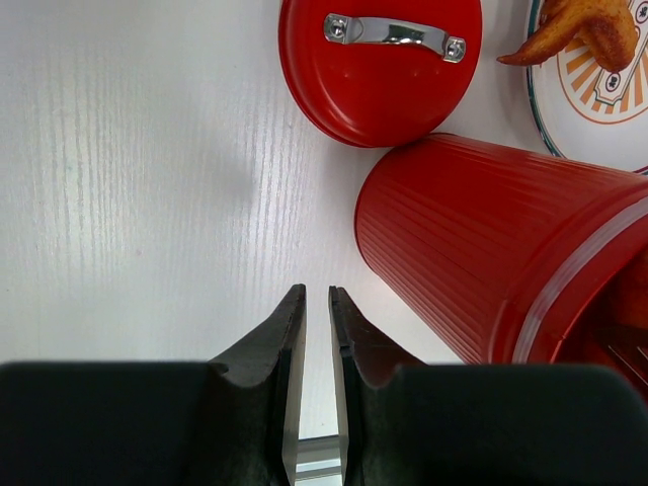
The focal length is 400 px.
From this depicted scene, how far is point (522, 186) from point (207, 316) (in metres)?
0.186

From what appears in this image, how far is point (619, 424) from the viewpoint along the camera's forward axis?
0.102ft

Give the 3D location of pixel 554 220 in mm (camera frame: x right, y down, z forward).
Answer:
(76, -9, 130)

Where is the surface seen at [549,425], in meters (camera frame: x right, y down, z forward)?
(0.018, 0.014, 0.031)

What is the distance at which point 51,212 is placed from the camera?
7.69 inches

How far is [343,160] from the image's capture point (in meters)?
0.233

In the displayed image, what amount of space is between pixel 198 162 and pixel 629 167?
0.298 meters

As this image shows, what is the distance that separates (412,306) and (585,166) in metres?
0.098

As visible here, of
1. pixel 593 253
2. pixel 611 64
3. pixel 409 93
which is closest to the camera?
pixel 593 253

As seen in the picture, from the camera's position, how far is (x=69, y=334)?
220 mm

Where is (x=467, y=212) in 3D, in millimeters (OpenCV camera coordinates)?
(59, -14, 165)

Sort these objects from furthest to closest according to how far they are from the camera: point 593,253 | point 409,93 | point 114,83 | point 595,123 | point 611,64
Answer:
point 595,123 → point 611,64 → point 409,93 → point 114,83 → point 593,253

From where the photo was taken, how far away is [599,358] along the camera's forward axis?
0.416ft

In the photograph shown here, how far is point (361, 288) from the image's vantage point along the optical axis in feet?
0.884

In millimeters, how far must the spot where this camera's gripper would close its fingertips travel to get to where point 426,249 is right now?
58

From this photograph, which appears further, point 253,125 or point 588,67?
point 588,67

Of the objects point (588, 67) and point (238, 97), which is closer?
point (238, 97)

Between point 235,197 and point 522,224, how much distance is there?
147 mm

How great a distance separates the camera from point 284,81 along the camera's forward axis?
0.679 feet

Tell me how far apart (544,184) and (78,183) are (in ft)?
0.691

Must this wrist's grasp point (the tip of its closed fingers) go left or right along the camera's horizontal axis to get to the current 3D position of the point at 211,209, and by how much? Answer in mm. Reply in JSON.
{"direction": "left", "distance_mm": 62}

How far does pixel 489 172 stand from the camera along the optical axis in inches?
6.77

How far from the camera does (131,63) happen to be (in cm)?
18.3

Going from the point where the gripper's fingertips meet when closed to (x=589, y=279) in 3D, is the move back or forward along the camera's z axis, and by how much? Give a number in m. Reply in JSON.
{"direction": "back", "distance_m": 0.038}

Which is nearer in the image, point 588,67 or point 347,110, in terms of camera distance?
point 347,110

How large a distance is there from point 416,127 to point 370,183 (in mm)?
42

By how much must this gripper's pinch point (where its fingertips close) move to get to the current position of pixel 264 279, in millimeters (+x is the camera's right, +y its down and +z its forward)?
(-36, 1, 96)
